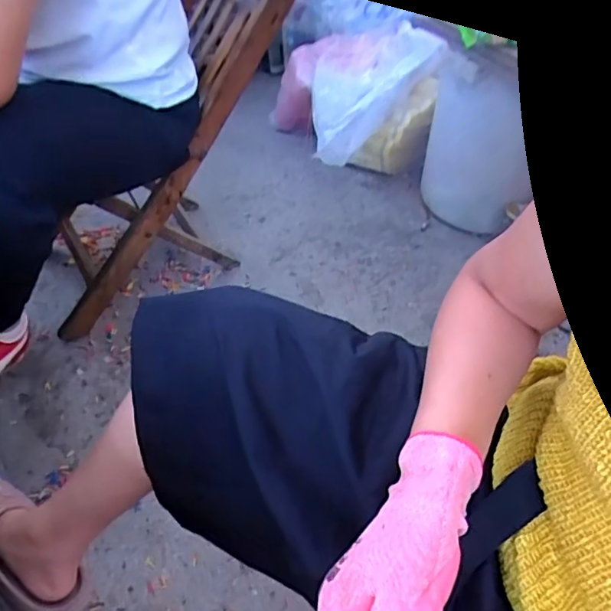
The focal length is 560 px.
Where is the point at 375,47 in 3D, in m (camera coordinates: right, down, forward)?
(0.193, -0.712, 1.553)

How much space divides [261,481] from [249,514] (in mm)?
49

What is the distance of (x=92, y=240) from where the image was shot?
4.322ft

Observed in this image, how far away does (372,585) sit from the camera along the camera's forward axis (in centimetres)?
27.9

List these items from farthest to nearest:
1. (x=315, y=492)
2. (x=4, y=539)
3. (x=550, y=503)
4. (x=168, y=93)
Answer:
(x=168, y=93), (x=4, y=539), (x=315, y=492), (x=550, y=503)

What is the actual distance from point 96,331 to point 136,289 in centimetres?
13.7

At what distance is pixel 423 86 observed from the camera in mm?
1476

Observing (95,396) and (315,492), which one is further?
(95,396)

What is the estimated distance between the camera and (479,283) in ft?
1.387

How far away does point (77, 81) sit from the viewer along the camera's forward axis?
80.7 cm

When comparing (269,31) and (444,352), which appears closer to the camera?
(444,352)

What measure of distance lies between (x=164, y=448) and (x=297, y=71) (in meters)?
1.238

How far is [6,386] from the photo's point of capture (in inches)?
41.76

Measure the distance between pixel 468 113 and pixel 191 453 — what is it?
1.027m

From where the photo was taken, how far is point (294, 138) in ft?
5.439

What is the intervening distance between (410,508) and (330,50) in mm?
1533

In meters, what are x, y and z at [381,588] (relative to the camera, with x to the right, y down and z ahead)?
(0.037, 0.138, 0.275)

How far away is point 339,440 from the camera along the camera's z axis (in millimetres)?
461

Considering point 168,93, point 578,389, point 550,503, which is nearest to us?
point 578,389

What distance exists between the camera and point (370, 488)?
453 mm

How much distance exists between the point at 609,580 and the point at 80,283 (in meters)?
1.123

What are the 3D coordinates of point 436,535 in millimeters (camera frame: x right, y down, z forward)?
(67, 118, 288)

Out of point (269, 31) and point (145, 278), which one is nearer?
point (269, 31)
